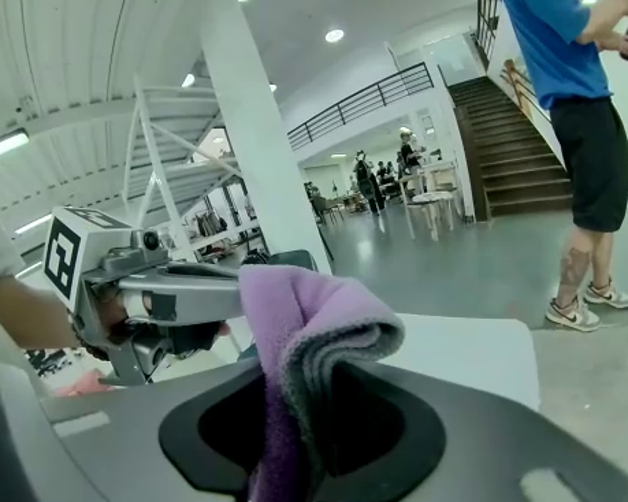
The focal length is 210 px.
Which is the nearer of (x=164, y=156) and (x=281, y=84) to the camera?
(x=164, y=156)

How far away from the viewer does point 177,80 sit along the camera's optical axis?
2022 mm

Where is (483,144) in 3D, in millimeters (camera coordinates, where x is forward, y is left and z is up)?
(2473, -2607, 1632)

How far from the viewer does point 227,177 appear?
1.491 metres

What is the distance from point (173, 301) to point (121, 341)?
7.6cm

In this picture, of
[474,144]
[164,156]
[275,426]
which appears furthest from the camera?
[474,144]

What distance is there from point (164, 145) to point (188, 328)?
1793mm

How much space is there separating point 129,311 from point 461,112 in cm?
286.2

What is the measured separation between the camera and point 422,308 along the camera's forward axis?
1.200m

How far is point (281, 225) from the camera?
44.12 inches

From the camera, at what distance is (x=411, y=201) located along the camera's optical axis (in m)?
2.060

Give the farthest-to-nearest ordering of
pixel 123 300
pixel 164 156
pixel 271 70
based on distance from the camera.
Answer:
1. pixel 271 70
2. pixel 164 156
3. pixel 123 300

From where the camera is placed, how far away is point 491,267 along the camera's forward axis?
125.5 centimetres

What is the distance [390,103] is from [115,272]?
6.460m

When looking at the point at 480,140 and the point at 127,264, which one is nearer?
the point at 127,264

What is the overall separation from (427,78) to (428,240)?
503.9 centimetres

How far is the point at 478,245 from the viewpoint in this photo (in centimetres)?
160.9

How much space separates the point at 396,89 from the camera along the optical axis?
4.669 metres

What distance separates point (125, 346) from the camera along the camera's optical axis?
0.413ft

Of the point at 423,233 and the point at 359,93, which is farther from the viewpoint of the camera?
the point at 359,93

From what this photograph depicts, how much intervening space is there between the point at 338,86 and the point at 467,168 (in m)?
5.294

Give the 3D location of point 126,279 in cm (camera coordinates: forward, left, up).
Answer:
(12.2, 14.2, -2.1)

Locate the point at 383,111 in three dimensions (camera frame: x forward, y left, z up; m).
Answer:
(4.873, -1.915, 3.775)
